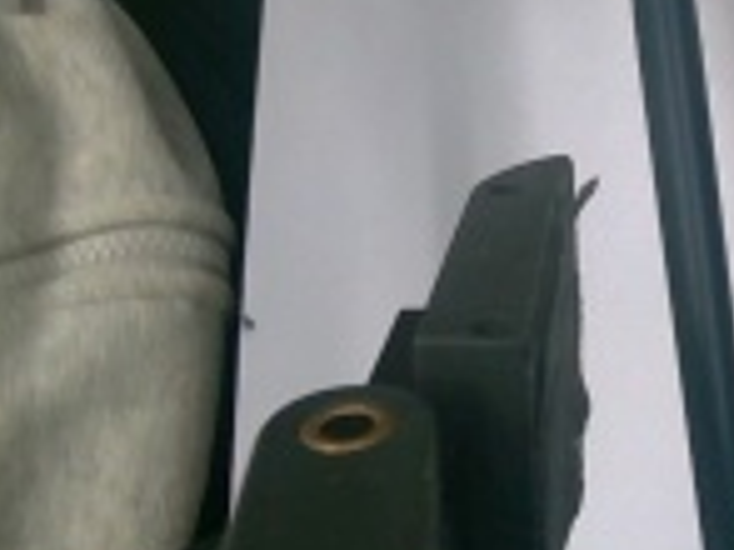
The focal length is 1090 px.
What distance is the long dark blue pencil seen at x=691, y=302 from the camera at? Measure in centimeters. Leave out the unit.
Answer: 11.3
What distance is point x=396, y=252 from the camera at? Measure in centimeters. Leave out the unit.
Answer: 23.5
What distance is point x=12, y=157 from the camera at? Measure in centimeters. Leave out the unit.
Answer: 30.6
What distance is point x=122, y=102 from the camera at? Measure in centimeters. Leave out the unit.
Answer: 30.5
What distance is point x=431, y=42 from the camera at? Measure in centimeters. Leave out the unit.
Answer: 25.5
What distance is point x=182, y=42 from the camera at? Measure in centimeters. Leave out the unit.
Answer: 39.1
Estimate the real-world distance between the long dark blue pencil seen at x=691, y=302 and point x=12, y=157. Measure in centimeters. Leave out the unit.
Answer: 23.1
